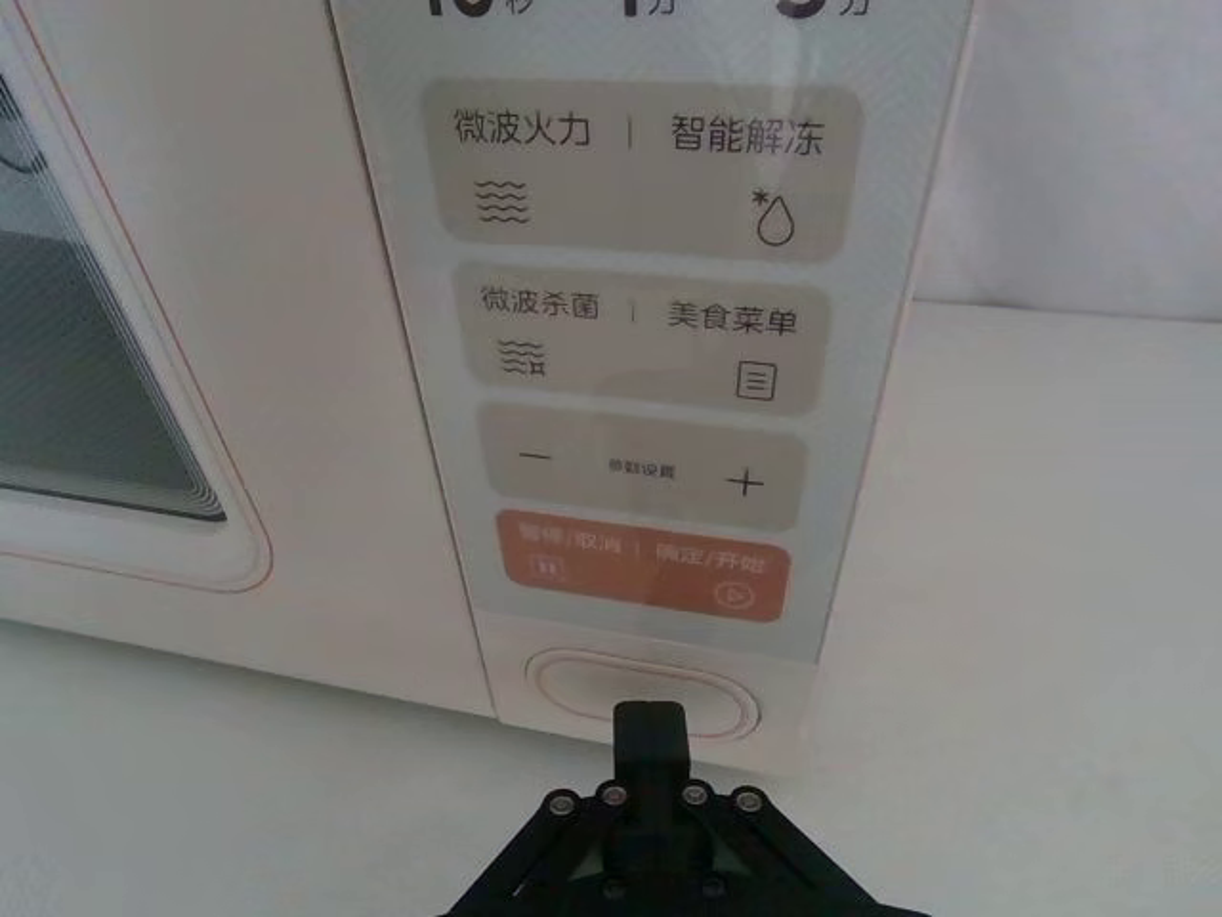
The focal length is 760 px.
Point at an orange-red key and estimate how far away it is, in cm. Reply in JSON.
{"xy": [644, 566], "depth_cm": 15.1}
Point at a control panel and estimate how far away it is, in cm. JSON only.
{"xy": [640, 344], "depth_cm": 11.8}
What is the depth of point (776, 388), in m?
0.12
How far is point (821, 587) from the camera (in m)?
0.14
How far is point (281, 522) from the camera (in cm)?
17.1
